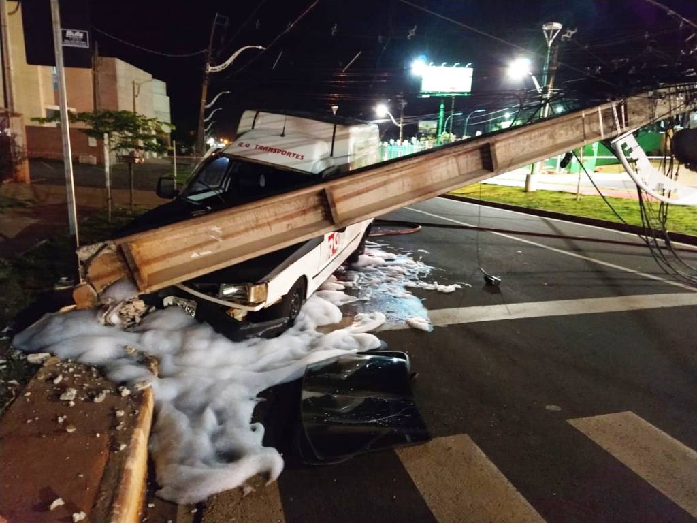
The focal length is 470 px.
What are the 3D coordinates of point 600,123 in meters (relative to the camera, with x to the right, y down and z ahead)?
(2.86, -1.57, 5.38)

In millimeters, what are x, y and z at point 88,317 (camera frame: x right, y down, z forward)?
(-2378, 514, 4324)

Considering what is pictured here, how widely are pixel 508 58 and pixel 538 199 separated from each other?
16.6m

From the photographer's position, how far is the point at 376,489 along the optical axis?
10.0ft

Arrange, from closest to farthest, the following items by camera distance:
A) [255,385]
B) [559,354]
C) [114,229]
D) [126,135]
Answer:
[255,385] → [559,354] → [114,229] → [126,135]

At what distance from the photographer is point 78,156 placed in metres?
29.5

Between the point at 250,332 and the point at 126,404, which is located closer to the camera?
the point at 126,404

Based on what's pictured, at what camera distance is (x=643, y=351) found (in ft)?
17.7

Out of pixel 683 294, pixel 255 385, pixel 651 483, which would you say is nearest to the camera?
pixel 651 483

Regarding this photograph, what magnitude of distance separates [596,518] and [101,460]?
3029 mm

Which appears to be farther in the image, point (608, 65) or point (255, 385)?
point (608, 65)

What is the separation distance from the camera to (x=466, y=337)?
5.67 meters

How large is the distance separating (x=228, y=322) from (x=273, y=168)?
8.54ft

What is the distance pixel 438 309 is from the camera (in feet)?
21.5

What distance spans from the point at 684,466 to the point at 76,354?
4.84 m

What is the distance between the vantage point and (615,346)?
5531 mm

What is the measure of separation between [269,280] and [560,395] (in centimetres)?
293

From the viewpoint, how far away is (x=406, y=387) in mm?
4199

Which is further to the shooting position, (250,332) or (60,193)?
(60,193)

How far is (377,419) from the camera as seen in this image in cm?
370

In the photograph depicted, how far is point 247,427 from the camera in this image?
11.7ft

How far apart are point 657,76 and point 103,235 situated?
907 cm

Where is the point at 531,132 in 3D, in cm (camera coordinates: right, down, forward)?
(197, -138, 506)
